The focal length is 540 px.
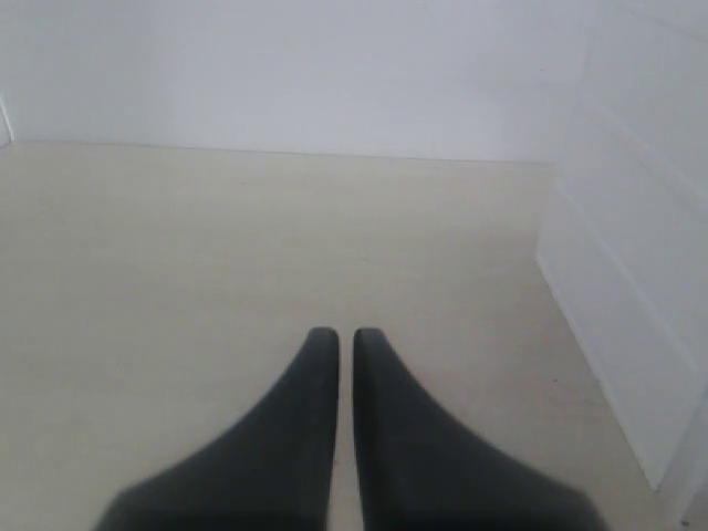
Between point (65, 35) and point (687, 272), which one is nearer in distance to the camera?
point (687, 272)

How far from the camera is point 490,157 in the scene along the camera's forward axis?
0.516m

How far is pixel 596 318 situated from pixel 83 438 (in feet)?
0.837

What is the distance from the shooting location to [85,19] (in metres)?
0.469

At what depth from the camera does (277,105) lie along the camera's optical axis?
501mm

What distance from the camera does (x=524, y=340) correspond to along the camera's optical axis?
0.304 metres

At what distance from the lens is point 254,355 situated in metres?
0.289

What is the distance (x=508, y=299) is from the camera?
334mm

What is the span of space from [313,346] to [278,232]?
0.978ft

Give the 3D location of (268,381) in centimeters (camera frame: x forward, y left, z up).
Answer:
(27.4, 4.2, -7.0)

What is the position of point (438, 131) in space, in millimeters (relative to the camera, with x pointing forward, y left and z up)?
(505, -80, 102)

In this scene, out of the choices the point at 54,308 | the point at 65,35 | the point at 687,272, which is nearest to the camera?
the point at 687,272

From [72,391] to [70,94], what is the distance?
0.340 metres

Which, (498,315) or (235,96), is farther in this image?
(235,96)

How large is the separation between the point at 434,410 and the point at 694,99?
0.618 ft

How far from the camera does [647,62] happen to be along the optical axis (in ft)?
0.773

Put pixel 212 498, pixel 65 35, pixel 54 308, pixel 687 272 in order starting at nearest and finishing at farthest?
pixel 212 498
pixel 687 272
pixel 54 308
pixel 65 35

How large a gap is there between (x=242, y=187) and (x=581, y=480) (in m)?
0.329

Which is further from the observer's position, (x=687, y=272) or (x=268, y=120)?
(x=268, y=120)

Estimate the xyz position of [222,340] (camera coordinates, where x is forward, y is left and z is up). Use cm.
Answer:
(29.9, 7.1, -5.4)

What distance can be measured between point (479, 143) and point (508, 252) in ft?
0.540

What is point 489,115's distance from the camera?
495mm

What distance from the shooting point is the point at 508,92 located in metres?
0.483
